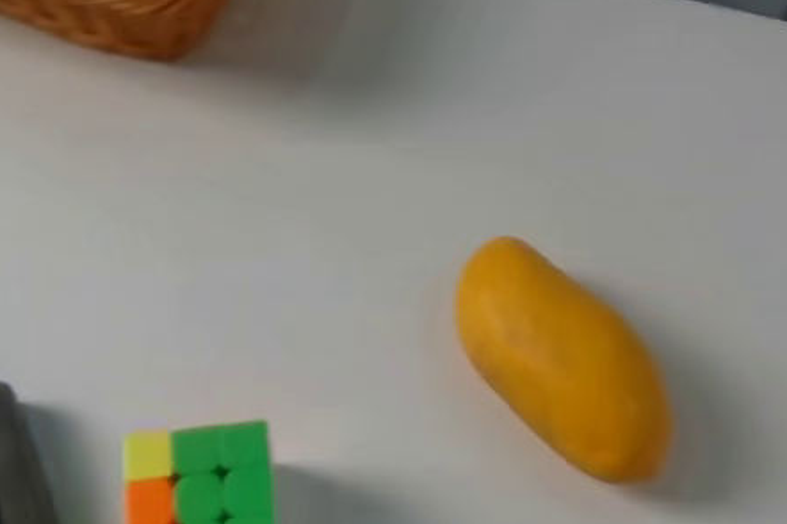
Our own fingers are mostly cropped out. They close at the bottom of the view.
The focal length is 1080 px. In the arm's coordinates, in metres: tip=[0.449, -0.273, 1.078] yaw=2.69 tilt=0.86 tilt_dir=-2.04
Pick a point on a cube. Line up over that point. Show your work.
Cube: at (200, 510)
Where the gripper would land: below the image
Offset right in the image ≈ -0.058 m
Offset up in the image ≈ 0.062 m
Image right, in the arm's axes = (cos(yaw), sin(yaw)) = (cos(2.69), sin(2.69)) = (-0.900, 0.436)
Image up, in the arm's axes = (-sin(yaw), cos(yaw)) = (-0.436, -0.900)
Move = offset right · image right + offset up · image up = -0.058 · (-0.900, 0.436) + 0.062 · (-0.436, -0.900) = (0.025, -0.081) m
Goal = tip + move = (0.449, -0.273) + (0.025, -0.081) = (0.474, -0.354) m
Distance to move = √(0.025² + (-0.081)²) = 0.085 m
Lined up to begin with (within 0.02 m)? 0.085 ≥ 0.02, so no
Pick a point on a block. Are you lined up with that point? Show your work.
Block: at (4, 483)
Where the gripper would land: below the image
Offset right in the image ≈ -0.139 m
Offset up in the image ≈ 0.080 m
Image right, in the arm's axes = (cos(yaw), sin(yaw)) = (cos(2.69), sin(2.69)) = (-0.900, 0.436)
Image up, in the arm's axes = (-sin(yaw), cos(yaw)) = (-0.436, -0.900)
Move = offset right · image right + offset up · image up = -0.139 · (-0.900, 0.436) + 0.080 · (-0.436, -0.900) = (0.090, -0.133) m
Goal = tip + move = (0.449, -0.273) + (0.090, -0.133) = (0.539, -0.406) m
Distance to move = √(0.090² + (-0.133)²) = 0.161 m
Lined up (within 0.02 m)? 0.161 ≥ 0.02, so no
